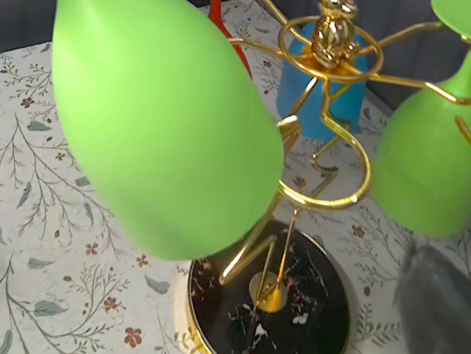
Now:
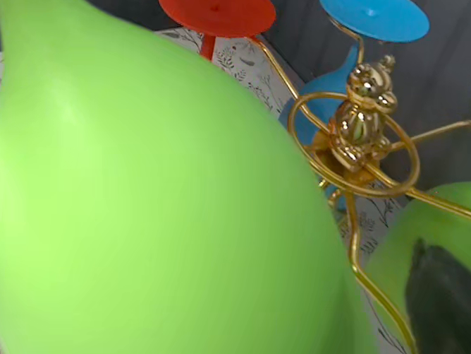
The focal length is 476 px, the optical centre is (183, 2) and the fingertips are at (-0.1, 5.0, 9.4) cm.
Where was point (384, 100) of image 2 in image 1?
[347, 8]
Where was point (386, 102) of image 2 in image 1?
[349, 10]
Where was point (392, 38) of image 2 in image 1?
out of view
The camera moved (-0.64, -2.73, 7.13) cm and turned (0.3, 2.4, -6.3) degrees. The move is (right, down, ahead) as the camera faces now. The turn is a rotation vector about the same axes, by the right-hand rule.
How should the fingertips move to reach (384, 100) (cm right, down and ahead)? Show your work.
In image 1: (347, 8)
Lens distortion: small, but non-square pixels can throw off triangulation
Depth by eye ≈ 22.3 cm
Right of the camera ≈ 9.5 cm
Down from the camera ≈ 4.3 cm
Offset = (right, down, depth) - fingertips = (9.5, 4.3, 22.3) - (-0.1, 5.0, 9.4) = (9.6, -0.7, 12.9) cm
Would the fingertips close on that exact spot? no
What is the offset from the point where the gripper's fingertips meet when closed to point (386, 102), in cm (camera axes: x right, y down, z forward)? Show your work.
In image 1: (349, 10)
Lens distortion: small, but non-square pixels can throw off triangulation
Depth by eye ≈ 22.2 cm
Right of the camera ≈ 9.5 cm
Down from the camera ≈ 4.4 cm
Offset = (right, down, depth) - fingertips = (9.5, 4.4, 22.2) - (-0.1, 5.0, 9.4) = (9.6, -0.6, 12.8) cm
Would the fingertips close on that exact spot? no
